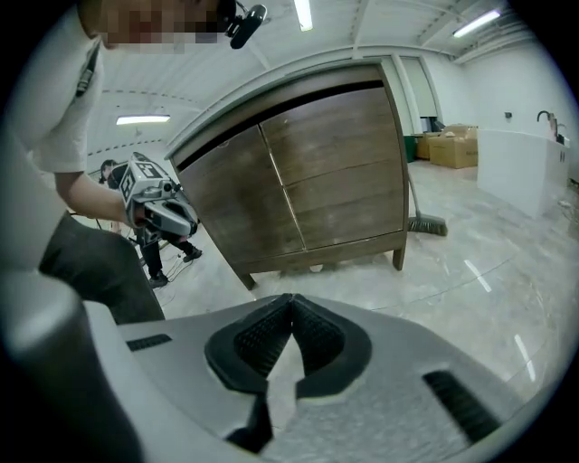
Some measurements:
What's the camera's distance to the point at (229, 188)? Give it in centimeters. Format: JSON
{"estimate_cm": 44.1}
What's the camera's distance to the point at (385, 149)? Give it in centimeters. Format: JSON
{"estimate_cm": 31.2}
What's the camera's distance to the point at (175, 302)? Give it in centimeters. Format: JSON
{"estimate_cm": 78.5}
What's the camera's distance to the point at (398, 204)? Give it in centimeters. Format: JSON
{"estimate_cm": 37.9}
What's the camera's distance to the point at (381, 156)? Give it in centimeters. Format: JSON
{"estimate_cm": 32.4}
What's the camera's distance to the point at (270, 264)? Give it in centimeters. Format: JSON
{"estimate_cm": 58.5}
